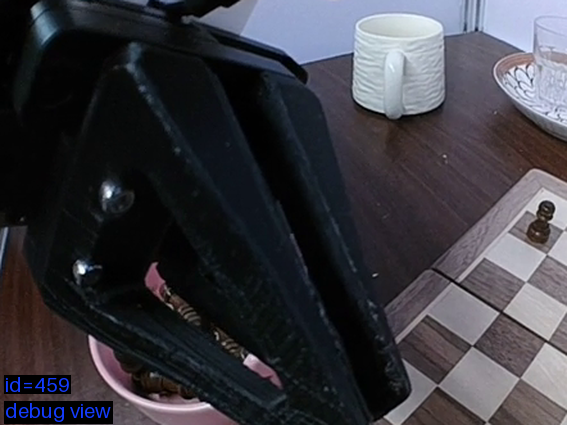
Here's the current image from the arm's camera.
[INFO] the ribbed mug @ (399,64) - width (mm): 93
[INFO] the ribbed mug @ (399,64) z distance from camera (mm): 378
